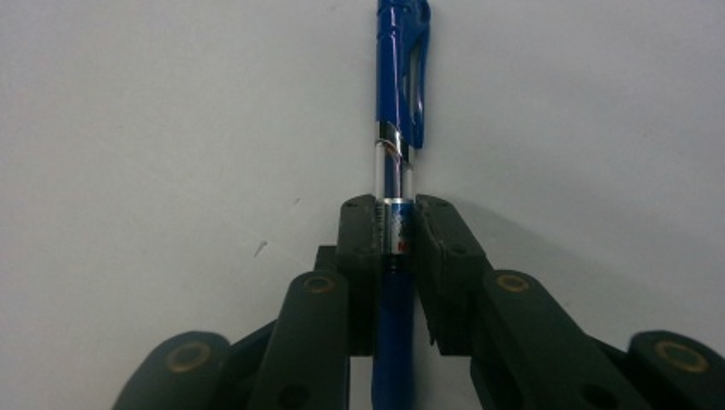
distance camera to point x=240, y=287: 11.8 centimeters
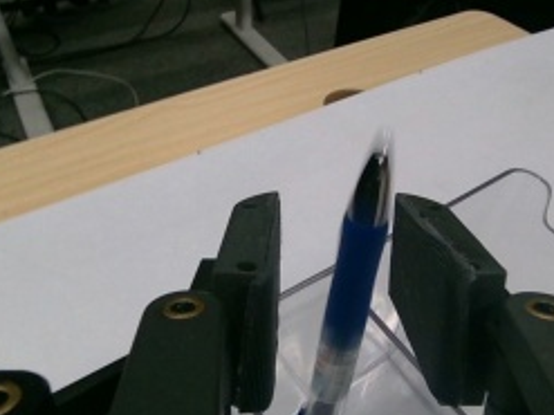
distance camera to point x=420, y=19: 136.5 centimeters
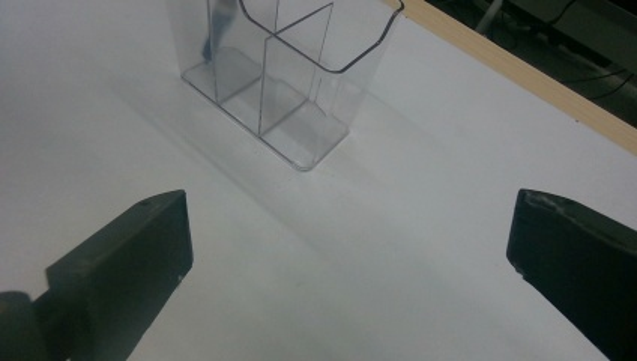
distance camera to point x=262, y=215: 19.9 centimeters
